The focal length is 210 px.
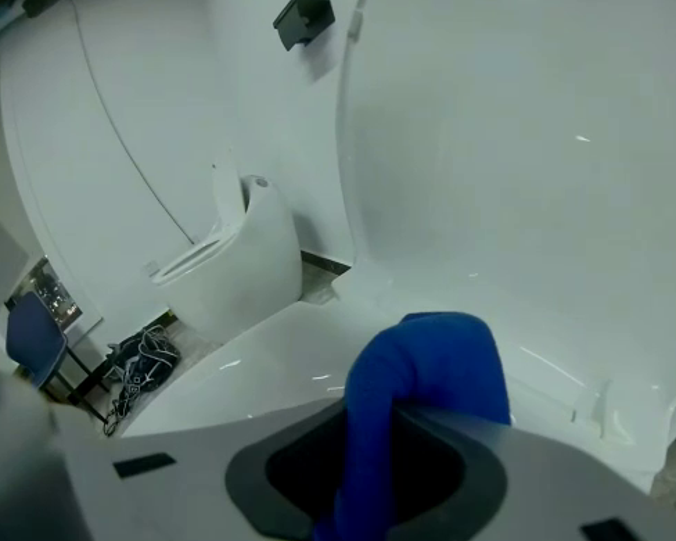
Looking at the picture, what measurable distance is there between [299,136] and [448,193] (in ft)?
2.872

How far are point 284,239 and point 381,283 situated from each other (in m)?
0.756

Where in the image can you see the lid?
(572,149)

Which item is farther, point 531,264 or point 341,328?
point 341,328

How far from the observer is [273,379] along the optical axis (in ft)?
0.570

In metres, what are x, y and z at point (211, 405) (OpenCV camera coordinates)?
(-0.124, 0.121, 0.161)

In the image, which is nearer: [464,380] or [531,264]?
[464,380]

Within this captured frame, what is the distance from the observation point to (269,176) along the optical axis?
1.233 meters

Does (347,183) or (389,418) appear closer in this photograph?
(389,418)

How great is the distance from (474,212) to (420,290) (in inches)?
3.52

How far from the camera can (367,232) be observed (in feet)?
0.758

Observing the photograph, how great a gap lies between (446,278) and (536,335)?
8.6cm

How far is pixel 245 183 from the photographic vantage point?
2.613 feet

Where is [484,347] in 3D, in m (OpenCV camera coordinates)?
(0.072, 0.037, 0.084)

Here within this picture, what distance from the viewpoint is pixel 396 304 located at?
0.621 feet

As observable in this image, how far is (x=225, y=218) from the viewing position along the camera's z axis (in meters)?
0.953

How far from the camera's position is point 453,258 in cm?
15.7

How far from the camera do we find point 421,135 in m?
0.148
